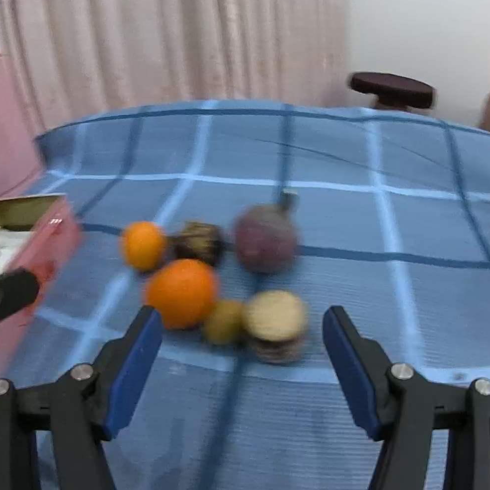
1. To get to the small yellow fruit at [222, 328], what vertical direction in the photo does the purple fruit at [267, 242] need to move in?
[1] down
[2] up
[1]
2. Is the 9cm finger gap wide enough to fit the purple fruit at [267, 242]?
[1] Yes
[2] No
[1]
